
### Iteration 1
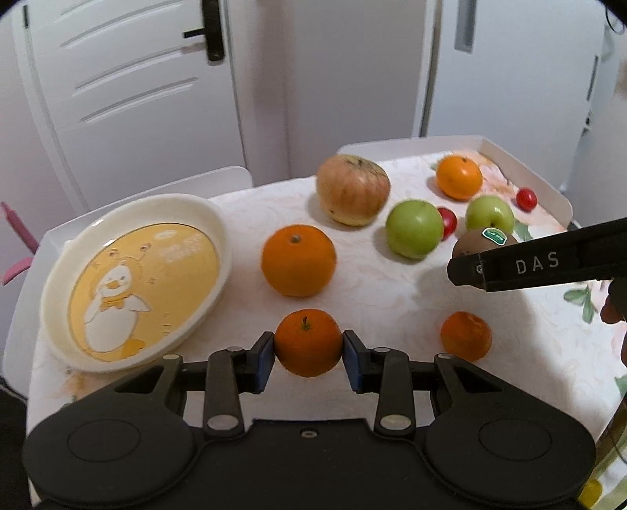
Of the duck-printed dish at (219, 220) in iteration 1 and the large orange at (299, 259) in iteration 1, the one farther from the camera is the duck-printed dish.

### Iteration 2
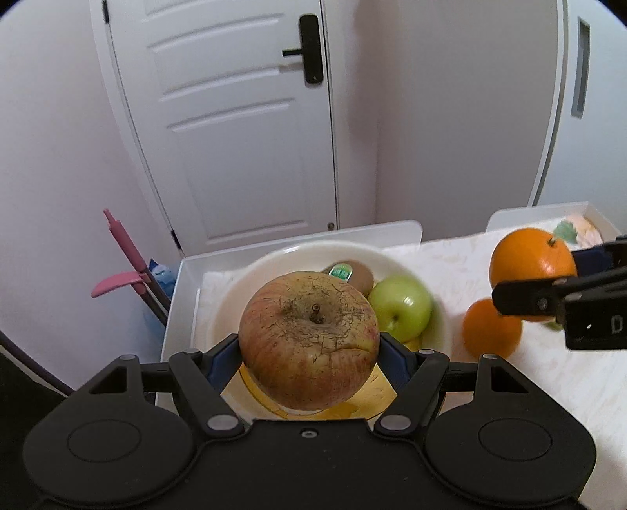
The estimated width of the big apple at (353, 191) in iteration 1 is 6.9 cm.
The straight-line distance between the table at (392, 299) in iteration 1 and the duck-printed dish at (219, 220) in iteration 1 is 16.2 cm.
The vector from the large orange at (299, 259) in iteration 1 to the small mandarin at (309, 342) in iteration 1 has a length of 8.5 cm.
